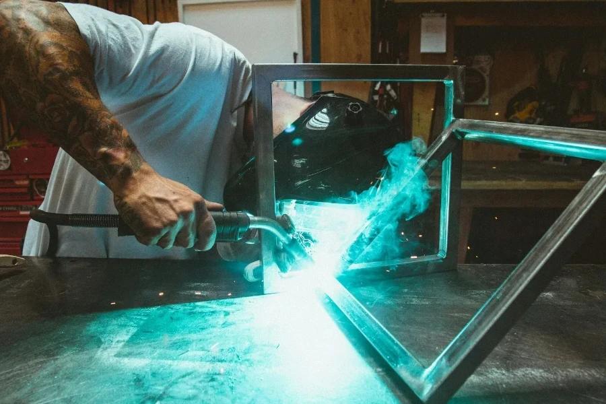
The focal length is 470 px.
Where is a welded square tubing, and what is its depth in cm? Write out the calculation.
Pixel: (428, 165)
Opposite edges: (254, 112), (458, 181)
Span in the image = sqrt((458 - 254)**2 + (181 - 112)**2) = 215 px
True span ~ 31.7 cm
Distance = focal length * true span / span in the image = 470 * 31.7 / 215 = 69.3 cm
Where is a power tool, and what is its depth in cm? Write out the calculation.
Pixel: (221, 219)
Opposite edges: (31, 219), (304, 249)
Span in the image = sqrt((304 - 31)**2 + (249 - 219)**2) = 275 px
True span ~ 37.1 cm
Distance = focal length * true span / span in the image = 470 * 37.1 / 275 = 63.4 cm
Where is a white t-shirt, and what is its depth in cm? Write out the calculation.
Pixel: (157, 118)
Opposite edges: (84, 256), (199, 29)
Span in the image = sqrt((199 - 84)**2 + (256 - 29)**2) = 254 px
True span ~ 44.7 cm
Distance = focal length * true span / span in the image = 470 * 44.7 / 254 = 82.7 cm
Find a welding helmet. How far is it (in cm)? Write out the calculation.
Pixel: (322, 155)
Opposite edges: (223, 203), (390, 121)
Span in the image = sqrt((390 - 223)**2 + (203 - 121)**2) = 186 px
True span ~ 30.6 cm
Distance = focal length * true span / span in the image = 470 * 30.6 / 186 = 77.3 cm
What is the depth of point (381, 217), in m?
0.717
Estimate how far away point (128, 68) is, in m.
0.695
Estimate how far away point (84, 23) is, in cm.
63.4
